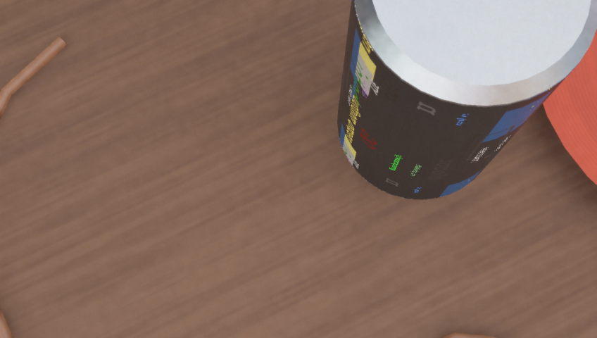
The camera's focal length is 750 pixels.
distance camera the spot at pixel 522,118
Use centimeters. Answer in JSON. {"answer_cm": 21.8}
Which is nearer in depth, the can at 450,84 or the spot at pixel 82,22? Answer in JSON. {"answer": "can at 450,84"}
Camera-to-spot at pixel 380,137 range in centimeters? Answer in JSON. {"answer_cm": 24.8}
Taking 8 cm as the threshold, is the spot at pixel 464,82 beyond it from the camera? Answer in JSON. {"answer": true}
